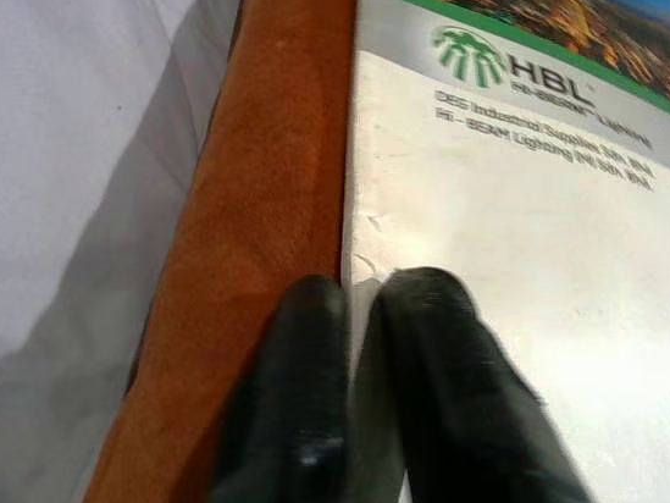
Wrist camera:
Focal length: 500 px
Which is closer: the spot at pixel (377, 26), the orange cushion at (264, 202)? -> Pretty sure it's the orange cushion at (264, 202).
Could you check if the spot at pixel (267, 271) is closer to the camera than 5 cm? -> No.
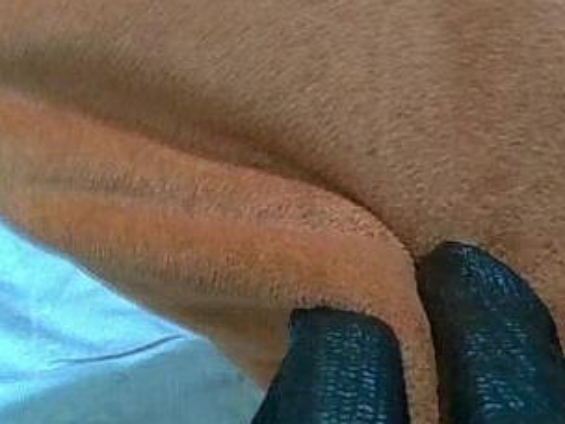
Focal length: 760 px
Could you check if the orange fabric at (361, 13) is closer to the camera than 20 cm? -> Yes.
